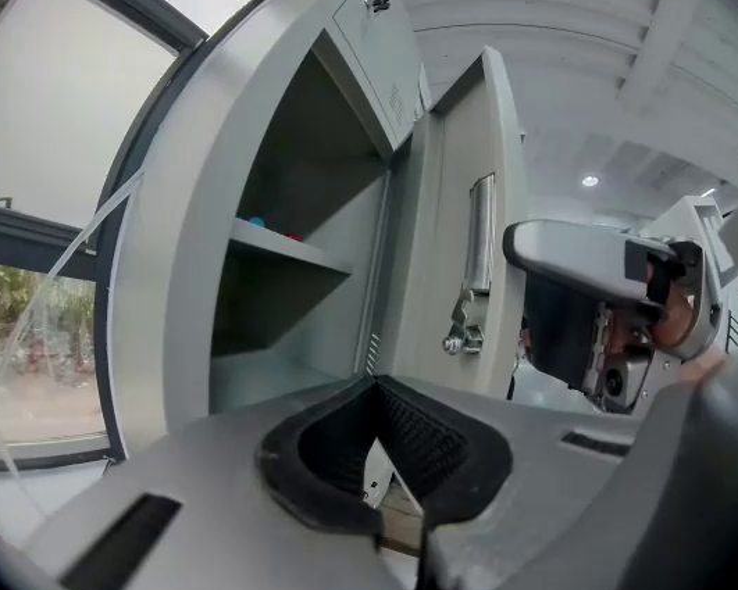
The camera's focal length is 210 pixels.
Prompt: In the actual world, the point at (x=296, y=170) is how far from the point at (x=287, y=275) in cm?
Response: 27 cm

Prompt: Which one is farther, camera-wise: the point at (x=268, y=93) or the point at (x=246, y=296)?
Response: the point at (x=246, y=296)

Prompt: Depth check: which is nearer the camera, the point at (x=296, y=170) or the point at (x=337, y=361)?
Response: the point at (x=337, y=361)

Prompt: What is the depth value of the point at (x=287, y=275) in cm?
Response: 43 cm

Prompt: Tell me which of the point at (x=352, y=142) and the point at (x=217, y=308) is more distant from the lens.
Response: the point at (x=217, y=308)

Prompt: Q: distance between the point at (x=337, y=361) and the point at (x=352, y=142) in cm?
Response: 41 cm

